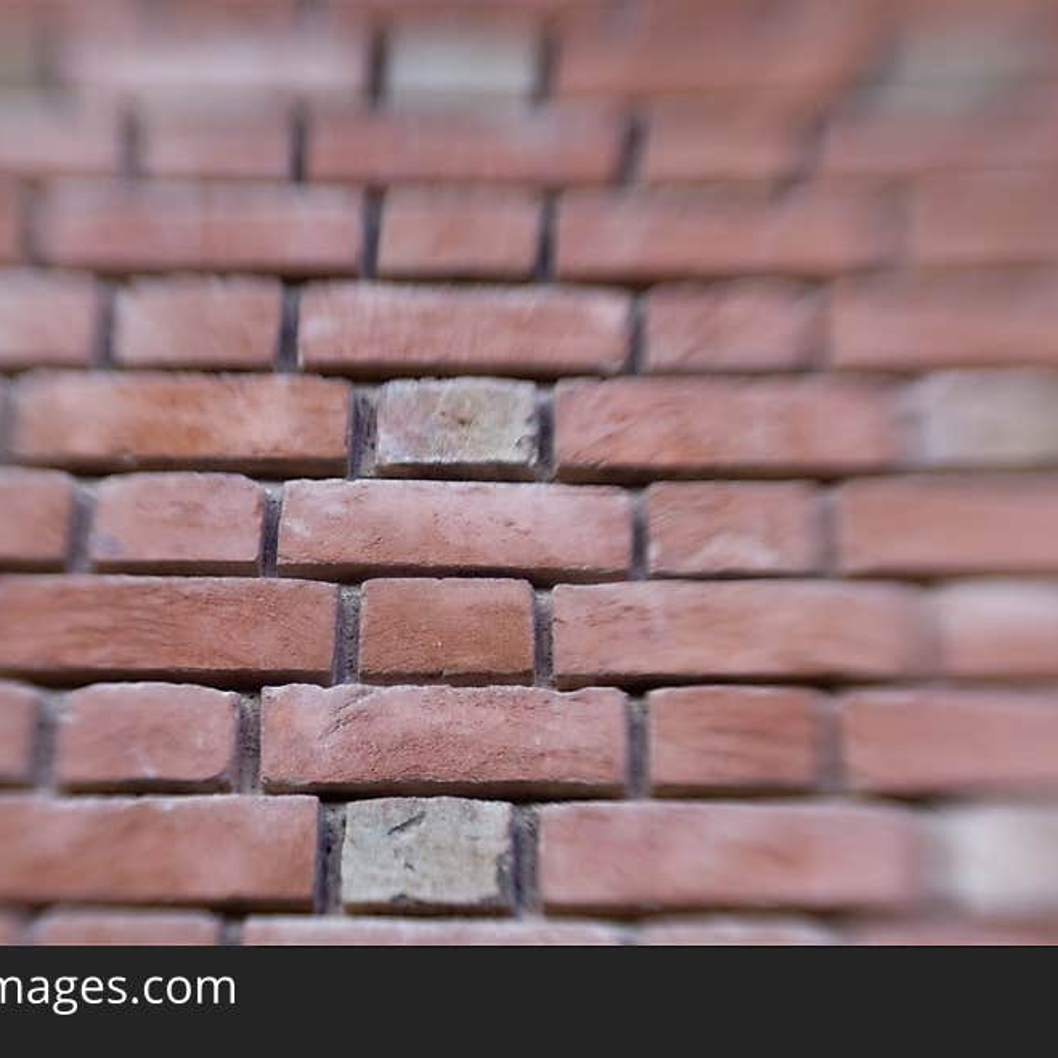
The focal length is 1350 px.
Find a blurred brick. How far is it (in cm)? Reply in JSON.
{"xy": [443, 739], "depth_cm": 78.9}
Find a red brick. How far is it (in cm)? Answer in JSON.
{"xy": [132, 850], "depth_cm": 77.7}
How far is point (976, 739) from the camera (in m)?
0.779
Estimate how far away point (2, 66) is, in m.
0.879
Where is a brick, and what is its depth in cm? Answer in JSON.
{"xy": [726, 858], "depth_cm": 77.5}
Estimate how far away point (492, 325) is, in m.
0.843
